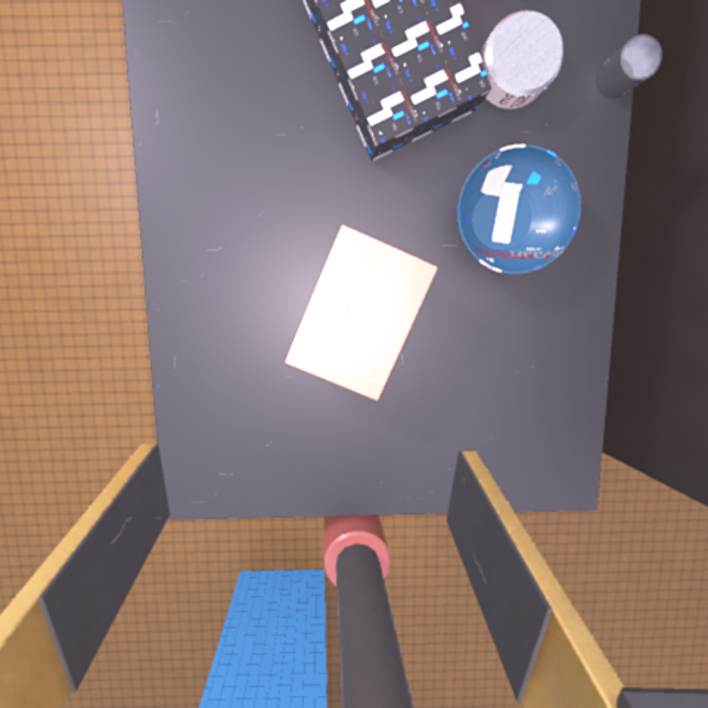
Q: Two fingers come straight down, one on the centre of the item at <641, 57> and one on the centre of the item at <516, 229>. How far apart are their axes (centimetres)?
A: 20
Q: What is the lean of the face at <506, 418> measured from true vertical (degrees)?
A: 90
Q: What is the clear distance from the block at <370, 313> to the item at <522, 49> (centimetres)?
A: 21
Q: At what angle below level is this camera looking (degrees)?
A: 81
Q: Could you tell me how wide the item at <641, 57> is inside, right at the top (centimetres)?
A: 4
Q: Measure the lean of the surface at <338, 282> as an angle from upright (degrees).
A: 90
